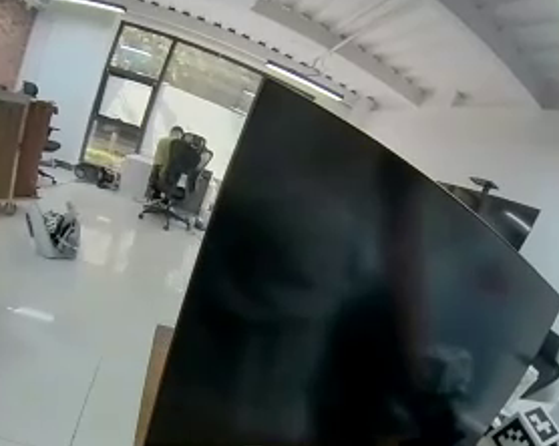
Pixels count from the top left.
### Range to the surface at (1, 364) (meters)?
I'd say 0.90 m.

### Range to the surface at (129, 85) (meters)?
I'd say 4.65 m.

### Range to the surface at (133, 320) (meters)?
I'd say 1.63 m.

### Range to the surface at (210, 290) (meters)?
I'd say 0.21 m.

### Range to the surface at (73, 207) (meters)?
I'd say 1.95 m.

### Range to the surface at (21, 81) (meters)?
I'd say 3.85 m.

